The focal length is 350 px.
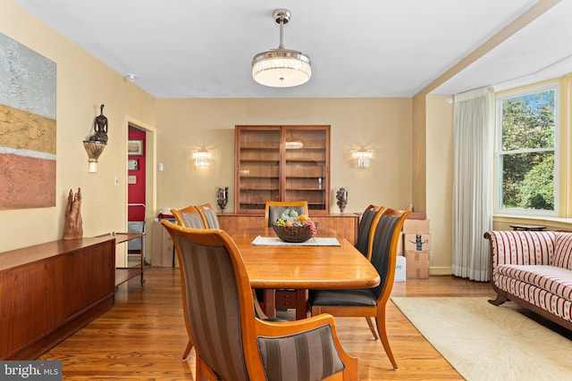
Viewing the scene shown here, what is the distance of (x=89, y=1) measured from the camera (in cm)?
260

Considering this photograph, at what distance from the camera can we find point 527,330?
9.35 feet

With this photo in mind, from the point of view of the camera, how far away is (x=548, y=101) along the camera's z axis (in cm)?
406

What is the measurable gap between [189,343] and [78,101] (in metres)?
2.61

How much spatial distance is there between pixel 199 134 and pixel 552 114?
4.62 m

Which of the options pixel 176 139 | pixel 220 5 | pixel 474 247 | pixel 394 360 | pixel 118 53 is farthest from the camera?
pixel 176 139

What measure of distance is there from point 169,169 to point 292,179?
6.35 ft

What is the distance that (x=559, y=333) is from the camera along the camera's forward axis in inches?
110

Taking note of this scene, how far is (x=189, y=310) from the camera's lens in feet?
4.27

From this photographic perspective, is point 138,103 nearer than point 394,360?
No

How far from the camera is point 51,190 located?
3.00m

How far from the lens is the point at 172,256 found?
509 centimetres

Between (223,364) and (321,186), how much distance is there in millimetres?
4018

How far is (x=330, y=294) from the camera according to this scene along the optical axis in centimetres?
217

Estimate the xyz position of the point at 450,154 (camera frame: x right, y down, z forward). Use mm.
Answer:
(2249, -490, 4766)

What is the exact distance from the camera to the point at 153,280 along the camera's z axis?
435cm

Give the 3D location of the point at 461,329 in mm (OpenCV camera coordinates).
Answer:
(1448, 1150, 2865)

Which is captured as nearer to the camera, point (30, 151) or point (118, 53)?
point (30, 151)

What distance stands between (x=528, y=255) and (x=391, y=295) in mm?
1390

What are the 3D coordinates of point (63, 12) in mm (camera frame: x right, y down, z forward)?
(-1777, -1425, 2770)

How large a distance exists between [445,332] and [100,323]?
2.88 m

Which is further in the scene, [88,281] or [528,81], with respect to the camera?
[528,81]

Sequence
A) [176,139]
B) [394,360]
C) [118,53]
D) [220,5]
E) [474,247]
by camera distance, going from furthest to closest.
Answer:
[176,139] → [474,247] → [118,53] → [220,5] → [394,360]
